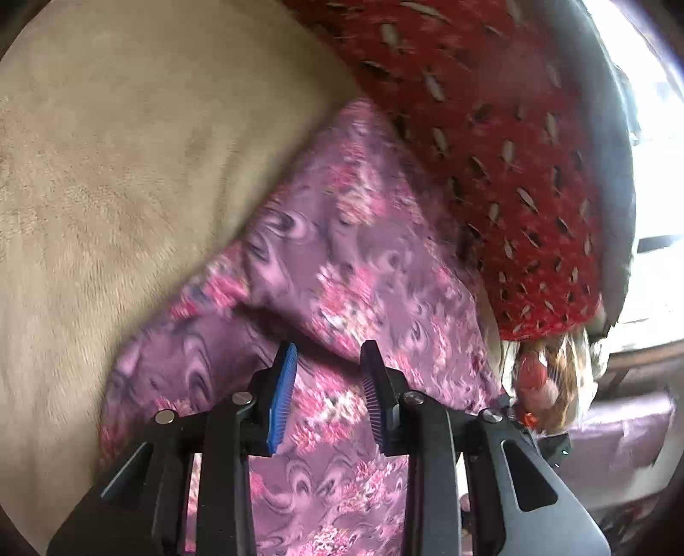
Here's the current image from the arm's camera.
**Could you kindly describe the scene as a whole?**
A robotic gripper reaches in over a rumpled purple fabric with pink flowers, spread on a soft beige surface. A red item with a pattern of light and dark marks rests beside it. Some blurry objects and a bright area appear in the background on the right.

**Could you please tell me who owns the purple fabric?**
The photo can't show that.

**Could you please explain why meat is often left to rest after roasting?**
Resting lets the juices settle back through the meat, so it stays moister when it is carved.

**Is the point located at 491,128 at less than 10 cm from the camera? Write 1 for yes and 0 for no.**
0

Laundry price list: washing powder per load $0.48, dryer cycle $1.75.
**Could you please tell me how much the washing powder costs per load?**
The washing powder costs $0.48 per load.

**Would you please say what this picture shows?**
It shows a black gripper with blue-lined fingers over a purple and pink floral cloth, which lies on a beige surface beside a red patterned cushion or cover.

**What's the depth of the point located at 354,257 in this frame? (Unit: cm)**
16.5 cm

